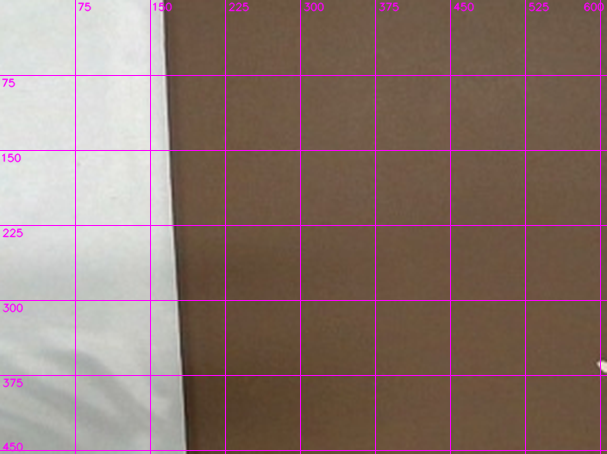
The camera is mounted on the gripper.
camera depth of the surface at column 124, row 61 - 0.55 metres
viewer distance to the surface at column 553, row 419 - 0.56 metres
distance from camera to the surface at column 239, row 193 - 0.56 metres
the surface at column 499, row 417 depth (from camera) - 0.57 metres
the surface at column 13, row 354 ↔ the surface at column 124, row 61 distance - 0.22 metres
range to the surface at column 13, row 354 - 0.57 metres
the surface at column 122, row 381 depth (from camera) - 0.57 metres
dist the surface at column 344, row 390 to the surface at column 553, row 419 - 0.15 metres
